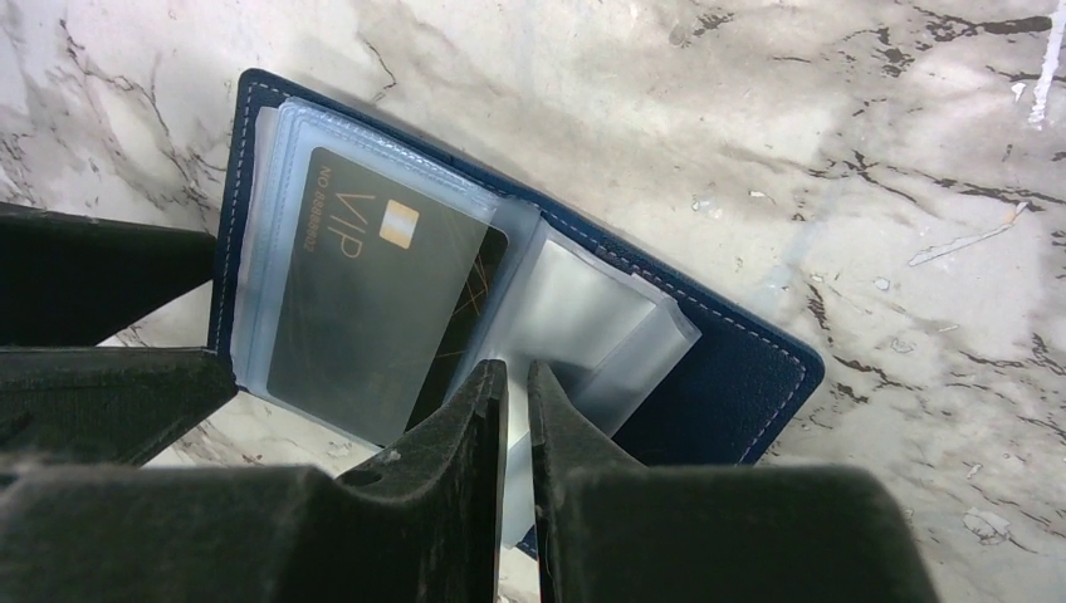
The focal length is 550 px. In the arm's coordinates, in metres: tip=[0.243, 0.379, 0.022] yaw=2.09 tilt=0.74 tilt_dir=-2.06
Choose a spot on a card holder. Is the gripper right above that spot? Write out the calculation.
Card holder: at (727, 398)
Spot straight below the gripper: (529, 364)
Offset right in the picture ≈ 0.054 m
Offset up in the picture ≈ 0.002 m
Picture right, in the arm's axes = (cos(yaw), sin(yaw)) = (cos(2.09), sin(2.09)) = (-0.496, 0.868)
Picture up, in the arm's axes = (-sin(yaw), cos(yaw)) = (-0.868, -0.496)
Move = offset right × picture right + offset up × picture up = 0.054 × (-0.496, 0.868) + 0.002 × (-0.868, -0.496) = (-0.029, 0.046) m
Target = tip + move = (0.243, 0.379) + (-0.029, 0.046) = (0.214, 0.425) m
Length of the move = √((-0.029)² + 0.046²) = 0.054 m
Lined up (within 0.02 m)? 0.054 ≥ 0.02, so no
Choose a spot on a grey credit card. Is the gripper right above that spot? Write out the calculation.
Grey credit card: at (394, 264)
Spot straight below the gripper: (529, 364)
Offset right in the picture ≈ -0.030 m
Offset up in the picture ≈ 0.030 m
Picture right, in the arm's axes = (cos(yaw), sin(yaw)) = (cos(2.09), sin(2.09)) = (-0.496, 0.868)
Picture up, in the arm's axes = (-sin(yaw), cos(yaw)) = (-0.868, -0.496)
Move = offset right × picture right + offset up × picture up = -0.030 × (-0.496, 0.868) + 0.030 × (-0.868, -0.496) = (-0.011, -0.041) m
Target = tip + move = (0.243, 0.379) + (-0.011, -0.041) = (0.232, 0.338) m
Length of the move = √((-0.011)² + (-0.041)²) = 0.042 m
Lined up (within 0.02 m)? 0.042 ≥ 0.02, so no
